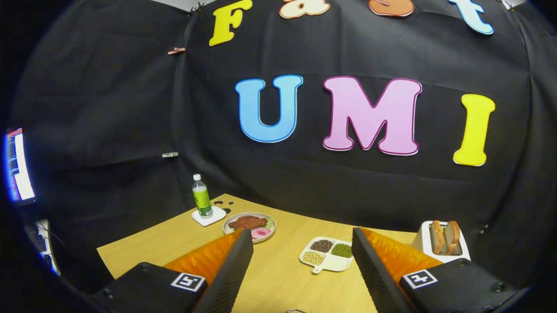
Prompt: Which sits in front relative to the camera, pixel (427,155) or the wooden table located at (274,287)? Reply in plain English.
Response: Of the wooden table located at (274,287) and pixel (427,155), the one nearer the lens is the wooden table located at (274,287).

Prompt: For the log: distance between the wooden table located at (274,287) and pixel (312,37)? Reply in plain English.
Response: In the real scene, the wooden table located at (274,287) and pixel (312,37) are separated by 96.8 cm, point to point.

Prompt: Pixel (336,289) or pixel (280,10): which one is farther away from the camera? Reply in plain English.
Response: Between pixel (336,289) and pixel (280,10), the more distant from the lens is pixel (280,10).

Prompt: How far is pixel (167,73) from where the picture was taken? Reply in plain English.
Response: The distance from the camera to pixel (167,73) is 100.1 cm.

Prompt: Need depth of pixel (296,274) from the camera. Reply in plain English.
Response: Judging by eye, pixel (296,274) is 48.0 cm from the camera.

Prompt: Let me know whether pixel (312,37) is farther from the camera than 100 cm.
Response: No.

